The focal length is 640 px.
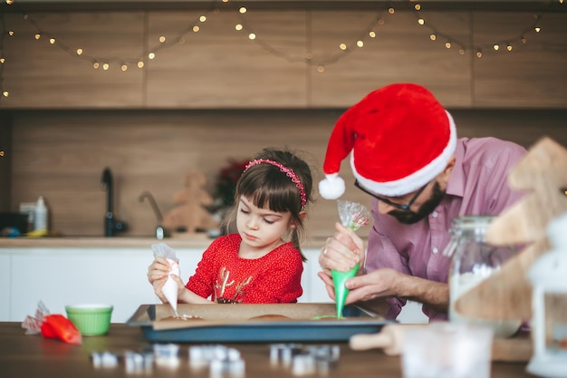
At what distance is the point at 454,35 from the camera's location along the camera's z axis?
132 inches

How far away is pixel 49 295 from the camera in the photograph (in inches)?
120

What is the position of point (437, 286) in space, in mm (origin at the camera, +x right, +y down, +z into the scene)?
(330, 209, 1364)

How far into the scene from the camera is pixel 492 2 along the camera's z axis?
331cm

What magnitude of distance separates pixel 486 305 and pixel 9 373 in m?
0.65

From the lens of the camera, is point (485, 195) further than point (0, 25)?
No

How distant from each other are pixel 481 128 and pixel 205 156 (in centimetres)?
159

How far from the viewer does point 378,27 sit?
11.0 feet

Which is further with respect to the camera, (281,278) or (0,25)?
(0,25)

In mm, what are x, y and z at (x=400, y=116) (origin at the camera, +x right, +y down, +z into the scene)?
(226, -140, 1230)

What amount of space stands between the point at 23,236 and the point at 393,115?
104 inches

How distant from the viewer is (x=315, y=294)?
3.03 meters

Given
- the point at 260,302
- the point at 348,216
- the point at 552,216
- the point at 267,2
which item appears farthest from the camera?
the point at 267,2

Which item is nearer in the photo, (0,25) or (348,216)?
(348,216)

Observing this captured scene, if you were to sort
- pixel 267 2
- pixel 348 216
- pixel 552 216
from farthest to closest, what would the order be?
1. pixel 267 2
2. pixel 348 216
3. pixel 552 216

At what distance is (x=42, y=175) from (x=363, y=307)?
9.18 feet

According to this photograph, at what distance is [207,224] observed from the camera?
3.43 meters

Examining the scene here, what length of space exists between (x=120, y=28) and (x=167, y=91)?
1.37 ft

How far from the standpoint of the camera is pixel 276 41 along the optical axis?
3.34m

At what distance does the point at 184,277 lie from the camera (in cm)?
301

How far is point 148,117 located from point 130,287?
1.09m

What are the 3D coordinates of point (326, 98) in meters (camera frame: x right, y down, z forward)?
(0.23, -0.47, 3.34)

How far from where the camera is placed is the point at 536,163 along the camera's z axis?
0.86 meters
